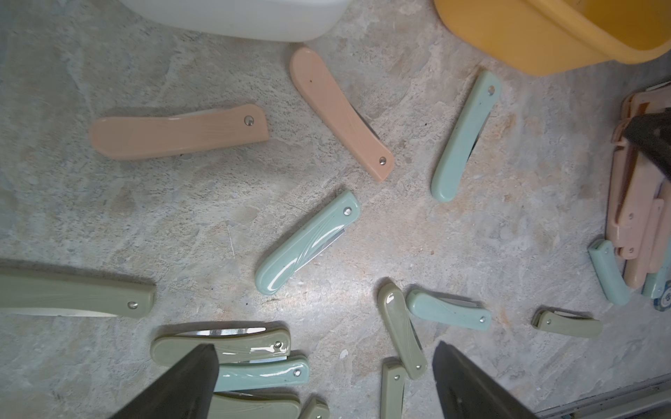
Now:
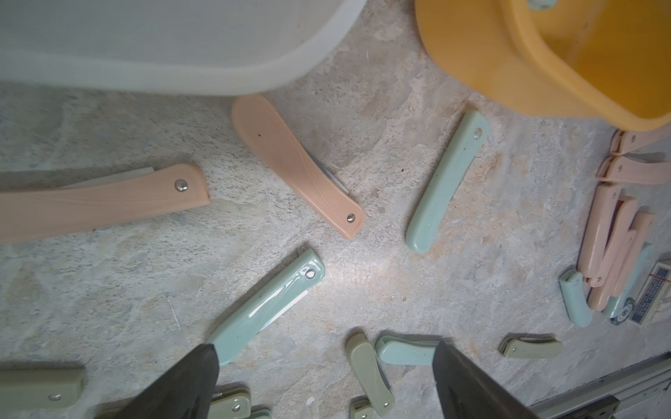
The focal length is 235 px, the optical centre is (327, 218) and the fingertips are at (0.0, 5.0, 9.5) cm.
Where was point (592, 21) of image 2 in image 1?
out of view
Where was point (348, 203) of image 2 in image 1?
[380, 147]
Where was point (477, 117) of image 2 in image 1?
[489, 76]
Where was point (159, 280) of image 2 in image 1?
[222, 209]
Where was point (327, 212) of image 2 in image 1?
[363, 153]
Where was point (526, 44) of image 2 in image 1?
out of view
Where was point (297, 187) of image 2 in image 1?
[339, 129]
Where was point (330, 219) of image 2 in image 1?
[365, 161]
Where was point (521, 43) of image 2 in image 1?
out of view
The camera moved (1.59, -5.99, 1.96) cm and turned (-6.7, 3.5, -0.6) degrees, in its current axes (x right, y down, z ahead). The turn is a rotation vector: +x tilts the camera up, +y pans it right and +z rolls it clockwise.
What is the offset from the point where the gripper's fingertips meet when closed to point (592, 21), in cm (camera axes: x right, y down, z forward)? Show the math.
Match in image 1: out of view, so can't triangulate
Depth ≈ 16.0 cm
Right of the camera ≈ 18.0 cm
Down from the camera ≈ -12.6 cm
Offset = (right, down, depth) − fingertips = (18.0, -12.6, 16.0) − (0.0, 5.0, 9.5) = (18.0, -17.6, 6.5) cm
Is that point where the fingertips would close? no
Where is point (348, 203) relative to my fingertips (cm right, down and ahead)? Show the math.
Match in image 1: (380, 147)
Lens distortion: small
Corrected for the turn = (380, 147) rotated by (6.7, -3.5, 0.6) degrees = (368, 117)
Shift in y = 117 − 203 = -86 px
Pixels from centre = 117 − 218 = -101 px
Depth = (focal length × move down − pixels from centre × move ahead) ÷ shift = (235 × (-5.99) − (-101) × 1.96) ÷ (-86) = (-1407.65 − (-197.96)) ÷ (-86) = -1209.69 ÷ (-86) = 14.1 cm
Right of the camera = (x − centre x) × depth ÷ focal length = (348 − 327) × 14.1 ÷ 235 = 1.3 cm
Down from the camera = (y − centre y) × depth ÷ focal length = (203 − 218) × 14.1 ÷ 235 = -0.9 cm
Offset = (right, down, depth) − fingertips = (1.3, -0.9, 14.1) − (0.0, 5.0, 9.5) = (1.3, -5.9, 4.6) cm
Is that point where the fingertips would close? no
